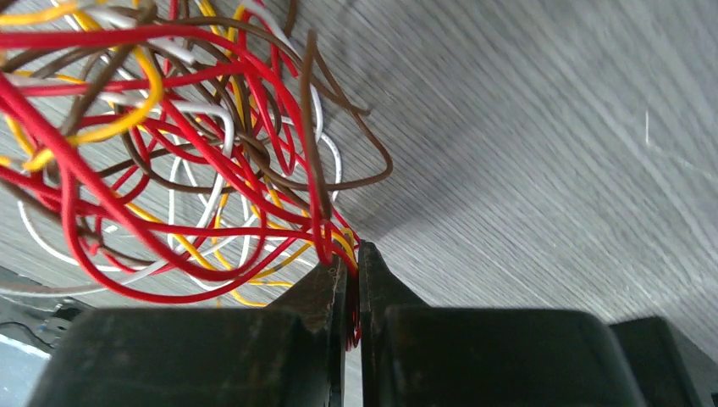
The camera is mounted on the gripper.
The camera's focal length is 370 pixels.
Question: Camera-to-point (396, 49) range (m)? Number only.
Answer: 0.11

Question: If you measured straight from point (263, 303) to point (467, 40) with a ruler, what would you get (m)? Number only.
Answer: 0.17

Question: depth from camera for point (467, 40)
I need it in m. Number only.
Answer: 0.10

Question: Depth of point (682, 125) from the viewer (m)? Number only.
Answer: 0.11

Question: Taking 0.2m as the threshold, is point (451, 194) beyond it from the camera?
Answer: No

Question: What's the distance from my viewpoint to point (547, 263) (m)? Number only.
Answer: 0.16

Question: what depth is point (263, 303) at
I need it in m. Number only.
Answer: 0.21

